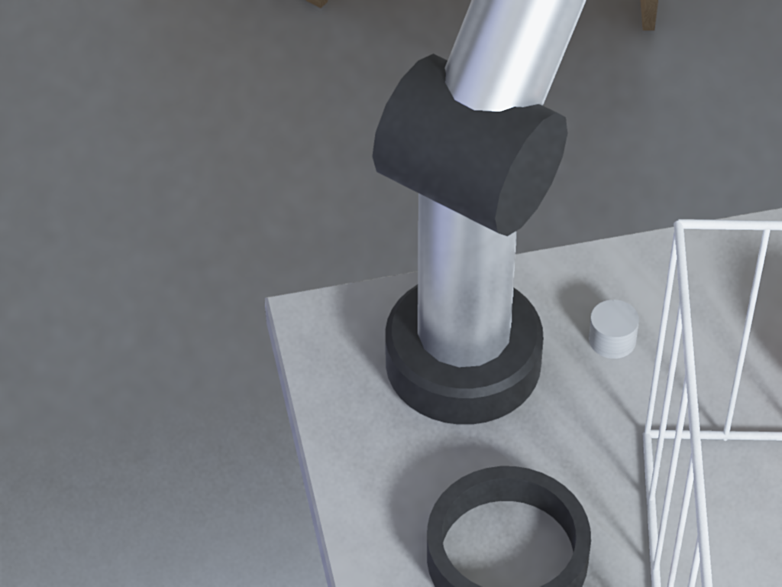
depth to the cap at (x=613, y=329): 130cm.
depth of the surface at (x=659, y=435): 119cm.
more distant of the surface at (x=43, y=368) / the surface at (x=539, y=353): The surface at (x=43, y=368).
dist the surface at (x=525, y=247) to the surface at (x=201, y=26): 50cm.
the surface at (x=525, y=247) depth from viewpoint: 229cm.
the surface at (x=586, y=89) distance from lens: 243cm.
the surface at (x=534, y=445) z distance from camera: 127cm.
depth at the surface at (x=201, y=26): 250cm.
